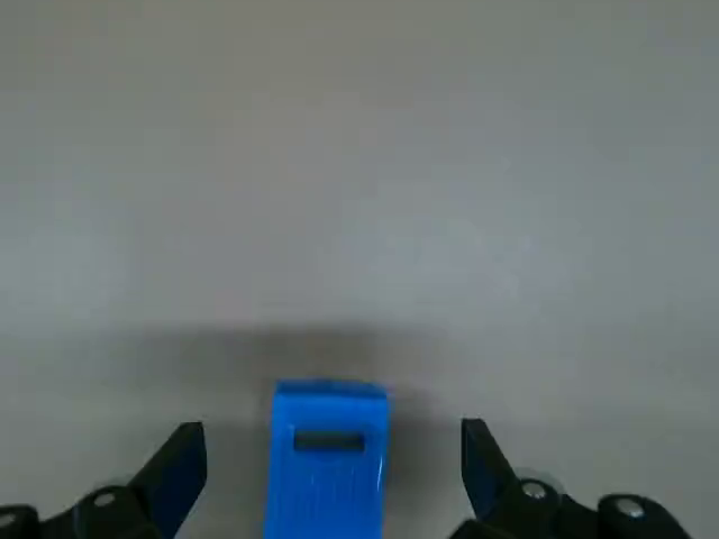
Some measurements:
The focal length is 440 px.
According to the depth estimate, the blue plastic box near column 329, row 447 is 178 mm from the camera.
